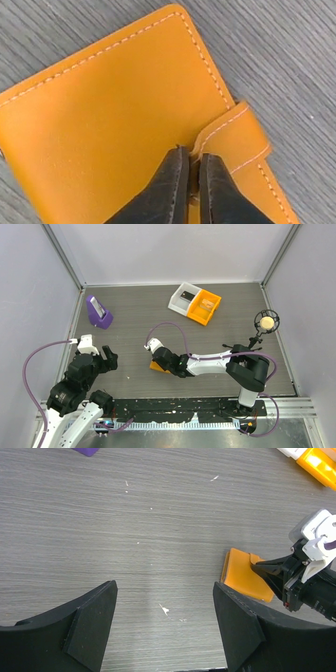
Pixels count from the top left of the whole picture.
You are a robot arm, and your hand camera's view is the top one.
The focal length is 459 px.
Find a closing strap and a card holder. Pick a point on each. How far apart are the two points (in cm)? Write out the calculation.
Closing strap: at (234, 134), depth ≈ 15.7 cm
Card holder: at (101, 111), depth ≈ 14.9 cm
Offset across the image ≈ 4.5 cm
Depth offset = 15.7 - 14.9 = 0.8 cm
Total distance = √(offset across the image² + depth offset²) = √(4.5² + 0.8²) = 4.6 cm
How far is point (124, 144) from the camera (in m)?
0.151
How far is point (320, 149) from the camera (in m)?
0.185
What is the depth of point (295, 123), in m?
0.183
